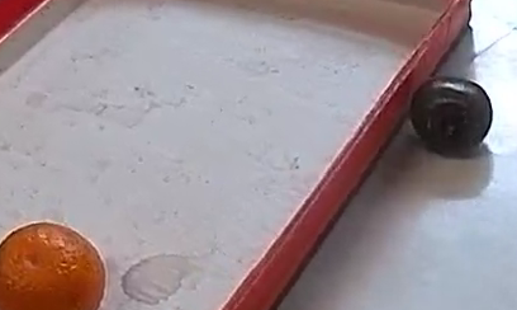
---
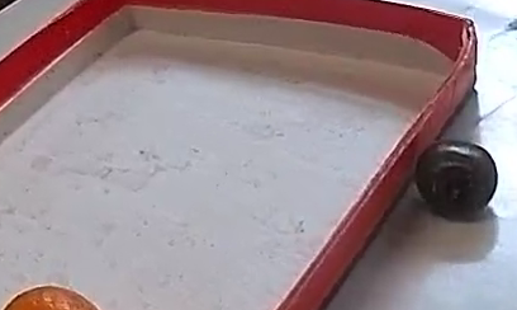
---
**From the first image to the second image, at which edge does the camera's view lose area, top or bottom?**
bottom

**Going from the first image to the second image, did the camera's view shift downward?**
no

